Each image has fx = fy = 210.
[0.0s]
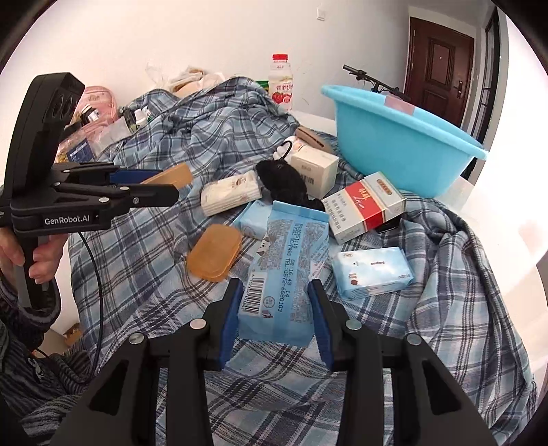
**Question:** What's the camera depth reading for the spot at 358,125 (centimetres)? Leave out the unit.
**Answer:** 23.4

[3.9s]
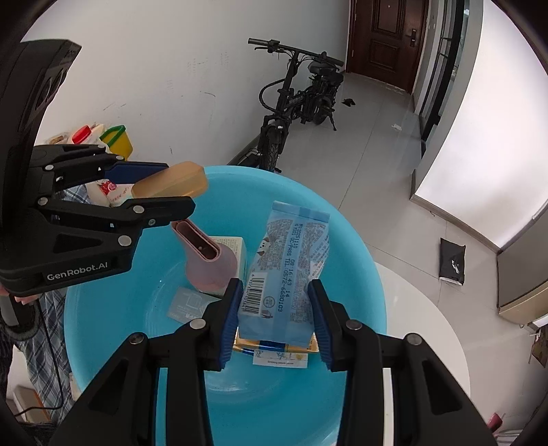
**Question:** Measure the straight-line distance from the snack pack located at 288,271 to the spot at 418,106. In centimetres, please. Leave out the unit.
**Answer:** 315.7

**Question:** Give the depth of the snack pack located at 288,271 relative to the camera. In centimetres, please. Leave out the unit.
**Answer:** 10.9

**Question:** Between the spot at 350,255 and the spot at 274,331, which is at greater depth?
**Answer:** spot at 350,255

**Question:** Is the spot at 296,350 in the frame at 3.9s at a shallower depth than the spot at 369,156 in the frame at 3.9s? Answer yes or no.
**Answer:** Yes

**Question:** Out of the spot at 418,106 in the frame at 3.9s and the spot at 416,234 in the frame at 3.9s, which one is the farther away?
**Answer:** spot at 418,106 in the frame at 3.9s

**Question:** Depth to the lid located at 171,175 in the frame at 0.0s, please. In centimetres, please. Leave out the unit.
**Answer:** 16.1

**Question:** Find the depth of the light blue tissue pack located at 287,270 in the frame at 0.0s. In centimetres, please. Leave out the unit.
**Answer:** 10.7

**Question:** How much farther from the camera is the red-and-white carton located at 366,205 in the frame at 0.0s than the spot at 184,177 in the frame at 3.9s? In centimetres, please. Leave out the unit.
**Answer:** 6.3

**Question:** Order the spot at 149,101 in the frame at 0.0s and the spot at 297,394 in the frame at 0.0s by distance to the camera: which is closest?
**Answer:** spot at 297,394 in the frame at 0.0s

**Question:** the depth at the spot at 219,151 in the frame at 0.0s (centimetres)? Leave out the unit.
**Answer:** 30.1

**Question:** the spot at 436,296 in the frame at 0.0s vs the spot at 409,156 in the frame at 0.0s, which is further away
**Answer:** spot at 409,156 in the frame at 0.0s

